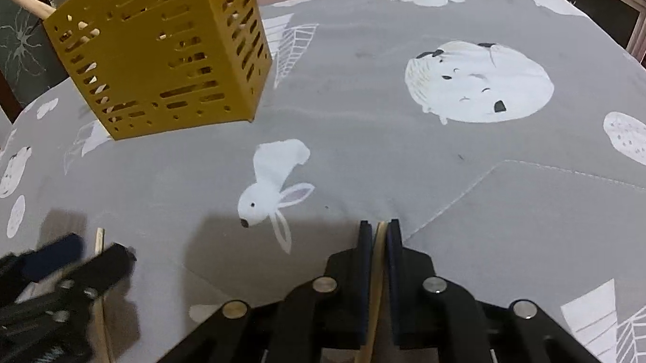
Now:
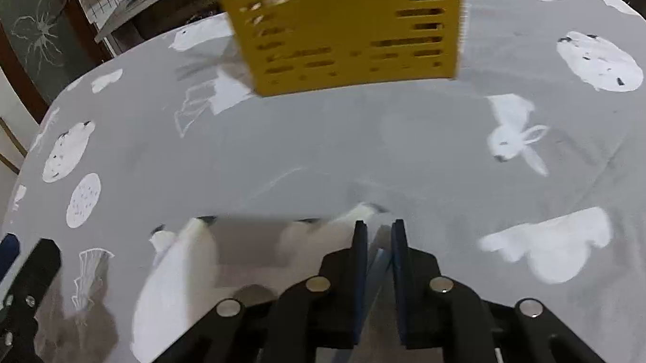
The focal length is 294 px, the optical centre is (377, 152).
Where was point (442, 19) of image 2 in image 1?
[209, 62]
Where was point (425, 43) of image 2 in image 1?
[205, 88]
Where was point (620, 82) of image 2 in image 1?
[500, 108]
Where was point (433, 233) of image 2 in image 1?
[158, 292]
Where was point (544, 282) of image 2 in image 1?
out of view
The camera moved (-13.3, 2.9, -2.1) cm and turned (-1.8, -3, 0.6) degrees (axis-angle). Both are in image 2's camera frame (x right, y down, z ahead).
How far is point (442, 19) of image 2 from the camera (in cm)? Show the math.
Match in image 1: (209, 62)
Lens distortion: too large to triangulate
Depth ≈ 17.2 cm
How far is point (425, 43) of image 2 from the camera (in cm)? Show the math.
Match in image 1: (205, 88)
Lens distortion: too large to triangulate
Depth ≈ 18.6 cm
